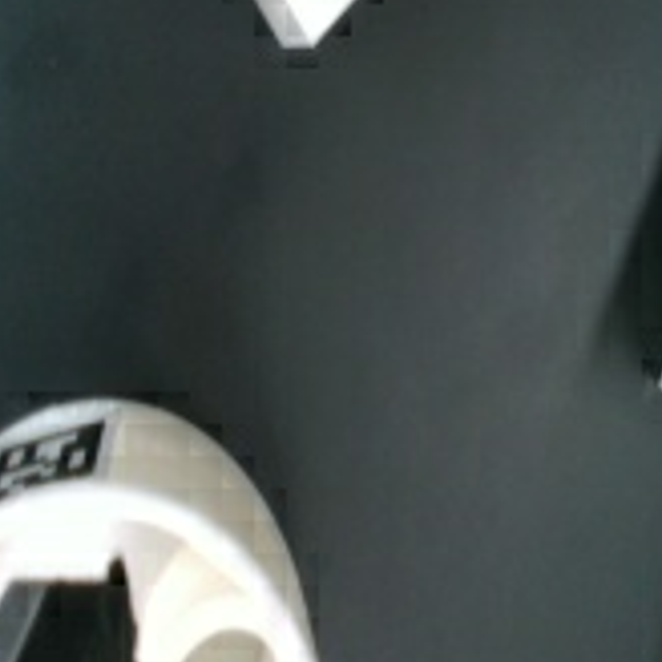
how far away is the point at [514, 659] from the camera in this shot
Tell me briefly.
About 0.173 metres from the camera.
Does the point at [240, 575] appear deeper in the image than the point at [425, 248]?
No
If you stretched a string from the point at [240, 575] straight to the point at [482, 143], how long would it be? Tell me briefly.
Best guess: 0.081 metres.
